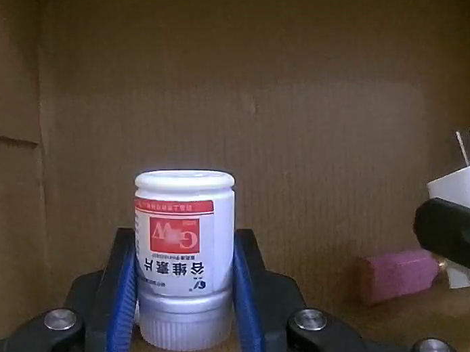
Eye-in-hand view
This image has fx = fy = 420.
the white bottle @ 183,209, width
Answer in a sentence. Side to side, the width of the white bottle @ 183,209 is about 2.4 centimeters.
